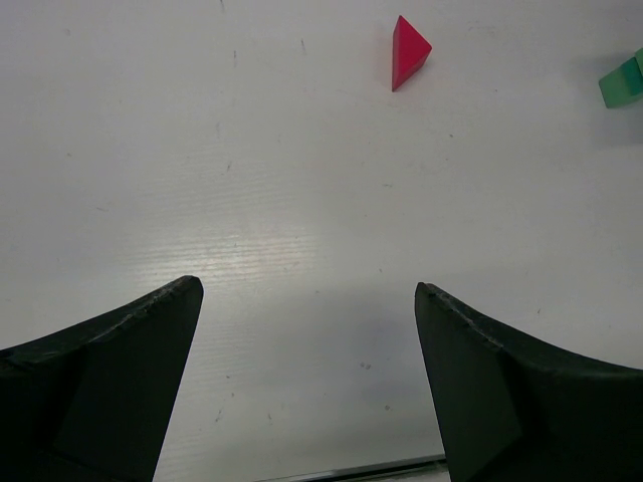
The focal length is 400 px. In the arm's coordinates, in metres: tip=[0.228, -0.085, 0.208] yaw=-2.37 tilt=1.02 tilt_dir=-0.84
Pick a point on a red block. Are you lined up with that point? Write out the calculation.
Red block: at (412, 50)
Where the gripper would land if lowered vertically: (298, 295)
Gap right in the image ≈ 0.093 m
Gap up in the image ≈ 0.211 m
Image right, in the arm's axes = (cos(yaw), sin(yaw)) = (cos(-2.37), sin(-2.37)) = (-0.717, -0.697)
Image up, in the arm's axes = (-sin(yaw), cos(yaw)) = (0.697, -0.717)
Move = gap right · image right + gap up · image up = 0.093 · (-0.717, -0.697) + 0.211 · (0.697, -0.717) = (0.080, -0.216) m
Target = tip + move = (0.228, -0.085) + (0.080, -0.216) = (0.308, -0.301) m
Length of the move = √(0.080² + (-0.216)²) = 0.230 m
Lined up (within 0.02 m)? 0.230 ≥ 0.02, so no
